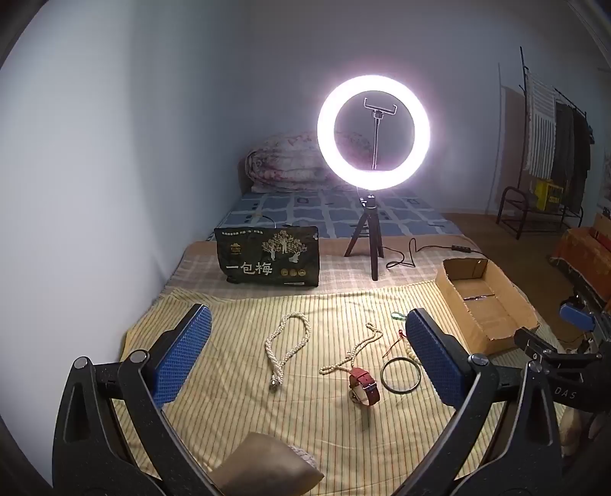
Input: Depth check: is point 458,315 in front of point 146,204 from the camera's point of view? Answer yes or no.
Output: Yes
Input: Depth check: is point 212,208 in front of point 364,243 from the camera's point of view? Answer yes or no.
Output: No
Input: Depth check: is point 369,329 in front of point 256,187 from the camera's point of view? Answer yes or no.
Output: Yes
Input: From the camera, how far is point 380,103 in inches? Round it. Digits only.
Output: 16
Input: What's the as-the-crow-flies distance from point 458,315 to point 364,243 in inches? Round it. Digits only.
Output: 15
